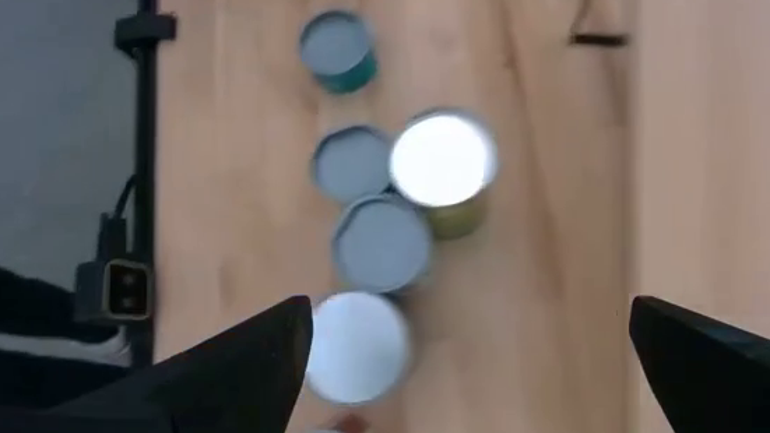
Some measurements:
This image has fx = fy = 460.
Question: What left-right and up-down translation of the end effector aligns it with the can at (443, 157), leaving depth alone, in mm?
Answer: left: 6, up: 0

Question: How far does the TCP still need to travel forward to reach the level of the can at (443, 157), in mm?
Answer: 190

